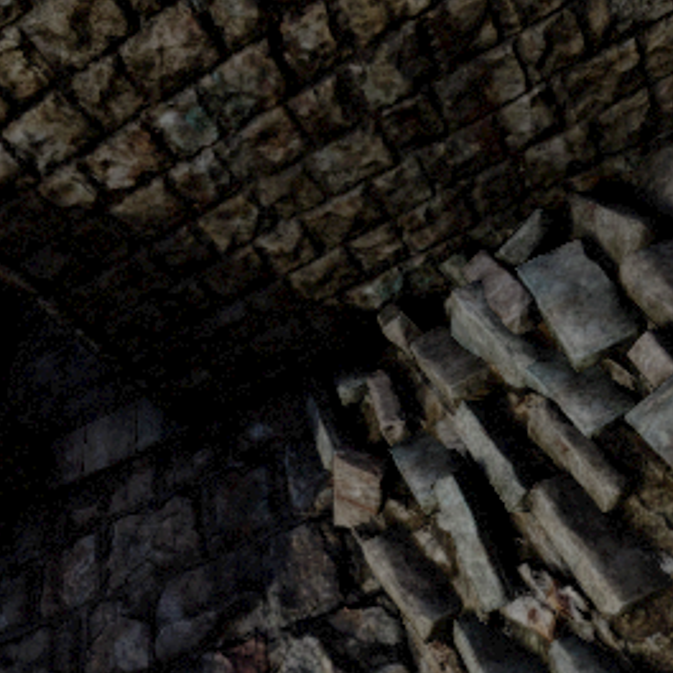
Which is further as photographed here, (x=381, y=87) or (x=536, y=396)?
(x=381, y=87)

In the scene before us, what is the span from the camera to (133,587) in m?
7.19

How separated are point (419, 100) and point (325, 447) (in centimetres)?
271

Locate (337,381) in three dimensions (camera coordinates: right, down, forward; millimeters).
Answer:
(22, 431, 7037)

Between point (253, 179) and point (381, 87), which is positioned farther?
point (253, 179)

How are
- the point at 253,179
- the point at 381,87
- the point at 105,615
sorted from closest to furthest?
the point at 381,87
the point at 253,179
the point at 105,615

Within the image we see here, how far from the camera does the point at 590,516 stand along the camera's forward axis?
461 cm

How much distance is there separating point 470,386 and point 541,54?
2182 mm

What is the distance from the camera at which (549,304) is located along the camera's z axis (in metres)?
5.34

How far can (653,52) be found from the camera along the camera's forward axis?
5595mm

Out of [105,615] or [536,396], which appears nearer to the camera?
[536,396]

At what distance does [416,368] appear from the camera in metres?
6.52

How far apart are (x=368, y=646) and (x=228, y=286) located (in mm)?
3050

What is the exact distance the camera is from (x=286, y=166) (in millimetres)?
6003

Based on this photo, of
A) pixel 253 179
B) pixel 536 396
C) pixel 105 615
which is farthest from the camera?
pixel 105 615

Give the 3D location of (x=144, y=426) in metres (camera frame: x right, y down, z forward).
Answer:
(-1.92, 0.97, 8.24)

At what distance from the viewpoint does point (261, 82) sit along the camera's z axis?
18.2ft

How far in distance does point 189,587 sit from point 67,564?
5.39 ft

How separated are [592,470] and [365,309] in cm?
289

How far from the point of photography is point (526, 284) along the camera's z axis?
219 inches

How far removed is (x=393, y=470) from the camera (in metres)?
6.02

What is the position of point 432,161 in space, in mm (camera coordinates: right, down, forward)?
(696, -1190, 6067)

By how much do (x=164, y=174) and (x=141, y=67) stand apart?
771 mm
